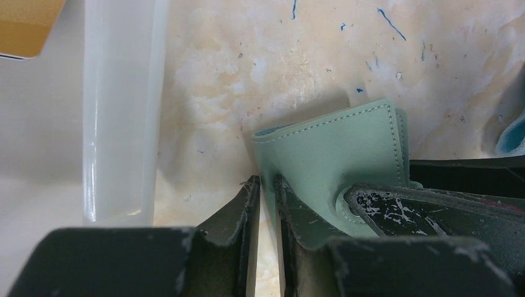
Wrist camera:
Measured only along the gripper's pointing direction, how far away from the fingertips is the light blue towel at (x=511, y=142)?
1.3 in ahead.

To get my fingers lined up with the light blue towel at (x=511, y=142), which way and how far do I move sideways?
I'd say 6.2 in to the right.

